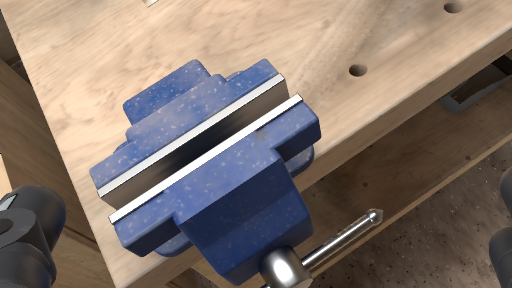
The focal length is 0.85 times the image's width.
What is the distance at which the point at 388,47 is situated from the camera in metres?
0.44

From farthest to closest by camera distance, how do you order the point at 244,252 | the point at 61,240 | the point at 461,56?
1. the point at 61,240
2. the point at 461,56
3. the point at 244,252

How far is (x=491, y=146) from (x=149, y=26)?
0.85 meters

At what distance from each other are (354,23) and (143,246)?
321mm

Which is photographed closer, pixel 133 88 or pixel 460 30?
pixel 460 30

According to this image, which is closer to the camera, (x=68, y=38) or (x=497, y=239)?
(x=497, y=239)

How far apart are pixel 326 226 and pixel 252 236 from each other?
75.4 cm

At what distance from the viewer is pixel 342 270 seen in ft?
3.94

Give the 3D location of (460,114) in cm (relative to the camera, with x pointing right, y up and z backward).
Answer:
(50.2, 7.2, -107.5)

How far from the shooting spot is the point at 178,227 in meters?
0.26

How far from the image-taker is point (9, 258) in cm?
10.2

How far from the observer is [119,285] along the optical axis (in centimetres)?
37.9

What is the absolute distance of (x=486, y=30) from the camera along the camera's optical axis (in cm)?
42.4

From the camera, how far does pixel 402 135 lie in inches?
42.54

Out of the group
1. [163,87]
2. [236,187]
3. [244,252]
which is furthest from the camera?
[163,87]

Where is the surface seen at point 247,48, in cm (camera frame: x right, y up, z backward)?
(-0.9, 10.4, -47.6)

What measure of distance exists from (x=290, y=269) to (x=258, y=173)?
78mm

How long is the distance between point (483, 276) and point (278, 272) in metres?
1.03

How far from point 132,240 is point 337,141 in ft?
0.70

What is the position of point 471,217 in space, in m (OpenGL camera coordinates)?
(0.590, -0.201, -1.199)

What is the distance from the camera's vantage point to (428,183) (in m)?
1.01

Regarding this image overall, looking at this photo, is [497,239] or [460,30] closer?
[497,239]

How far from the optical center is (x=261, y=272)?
1.006 feet
